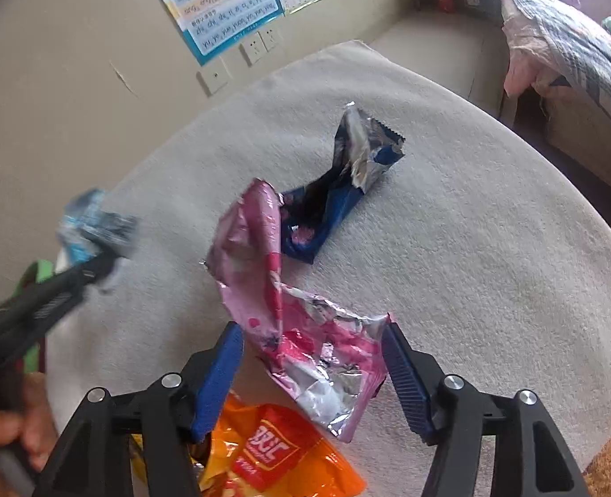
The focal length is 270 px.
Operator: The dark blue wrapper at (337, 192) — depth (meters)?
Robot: 0.167 meters
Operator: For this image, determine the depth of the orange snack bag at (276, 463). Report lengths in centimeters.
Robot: 10.6 centimeters
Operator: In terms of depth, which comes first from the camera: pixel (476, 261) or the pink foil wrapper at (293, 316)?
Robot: The pink foil wrapper at (293, 316)
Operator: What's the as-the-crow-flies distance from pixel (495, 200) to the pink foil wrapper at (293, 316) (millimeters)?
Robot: 167 millimeters
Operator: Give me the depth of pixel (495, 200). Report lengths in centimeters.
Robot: 16.5 centimeters
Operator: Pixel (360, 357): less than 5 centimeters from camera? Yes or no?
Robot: No
